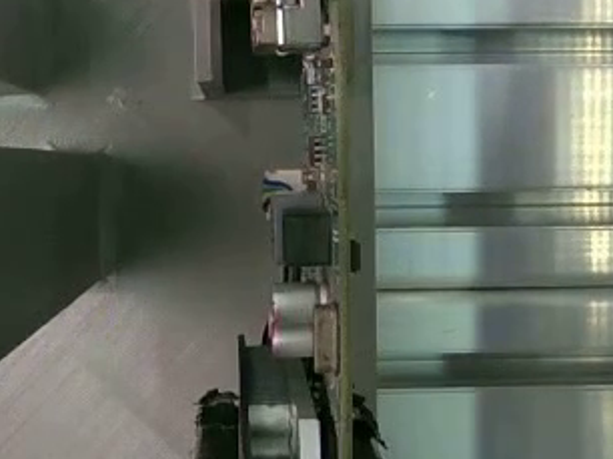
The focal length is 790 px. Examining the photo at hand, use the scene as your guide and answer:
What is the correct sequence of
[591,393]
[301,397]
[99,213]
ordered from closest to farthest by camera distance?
[301,397] → [99,213] → [591,393]

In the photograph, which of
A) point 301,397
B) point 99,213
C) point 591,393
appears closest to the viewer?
point 301,397

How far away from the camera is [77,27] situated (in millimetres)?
180

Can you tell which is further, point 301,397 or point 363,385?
point 363,385

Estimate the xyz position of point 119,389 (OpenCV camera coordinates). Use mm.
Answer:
(-45, 38, 188)

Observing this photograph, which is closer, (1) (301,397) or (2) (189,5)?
(1) (301,397)

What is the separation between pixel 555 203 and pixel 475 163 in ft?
0.072

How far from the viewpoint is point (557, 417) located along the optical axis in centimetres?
20.1

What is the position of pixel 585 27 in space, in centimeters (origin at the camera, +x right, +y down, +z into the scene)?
(6.7, -4.9, 19.3)

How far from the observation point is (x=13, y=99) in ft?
0.590

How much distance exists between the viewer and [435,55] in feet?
0.630

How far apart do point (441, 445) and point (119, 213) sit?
0.097 m

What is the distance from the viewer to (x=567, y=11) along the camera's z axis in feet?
0.633

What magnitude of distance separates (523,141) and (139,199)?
0.094 meters

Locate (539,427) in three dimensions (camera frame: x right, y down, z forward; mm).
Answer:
(57, 49, 201)

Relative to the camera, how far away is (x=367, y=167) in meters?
0.190

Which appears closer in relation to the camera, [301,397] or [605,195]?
[301,397]

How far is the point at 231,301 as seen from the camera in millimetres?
188

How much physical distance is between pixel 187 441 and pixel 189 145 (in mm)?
71

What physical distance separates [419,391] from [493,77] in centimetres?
7.9

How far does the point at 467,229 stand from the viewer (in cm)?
19.6

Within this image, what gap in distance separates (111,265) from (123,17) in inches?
2.31

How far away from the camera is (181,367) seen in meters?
0.189
